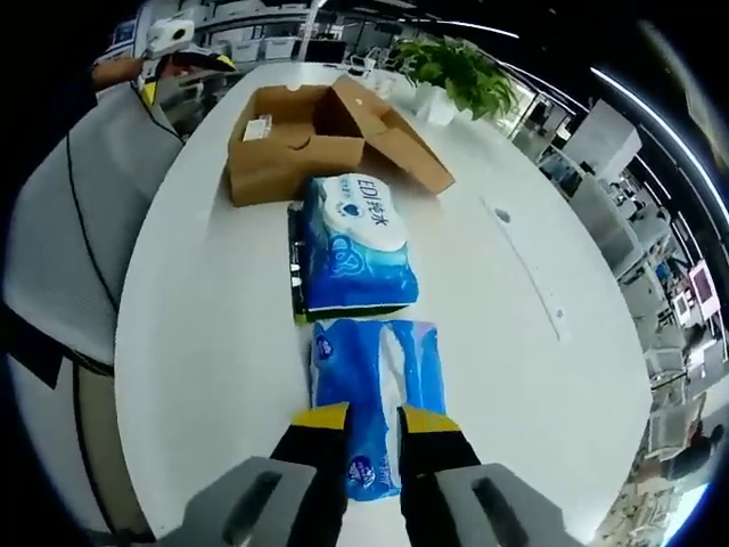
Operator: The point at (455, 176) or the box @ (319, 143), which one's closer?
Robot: The box @ (319, 143)
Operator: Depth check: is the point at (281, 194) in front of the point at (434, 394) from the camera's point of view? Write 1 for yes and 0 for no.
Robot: 0
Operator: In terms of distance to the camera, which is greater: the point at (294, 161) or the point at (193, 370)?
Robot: The point at (294, 161)
